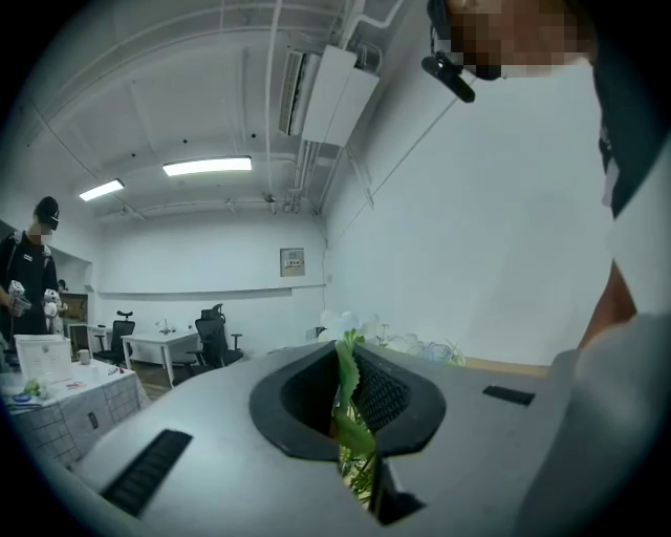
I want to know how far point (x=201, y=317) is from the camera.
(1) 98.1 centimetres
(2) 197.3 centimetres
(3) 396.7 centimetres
2
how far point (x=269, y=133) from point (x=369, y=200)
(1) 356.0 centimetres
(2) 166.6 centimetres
2
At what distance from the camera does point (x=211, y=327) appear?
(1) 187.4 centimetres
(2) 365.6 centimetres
1
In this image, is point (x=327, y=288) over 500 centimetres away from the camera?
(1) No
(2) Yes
1
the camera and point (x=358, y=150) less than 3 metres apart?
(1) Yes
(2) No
1
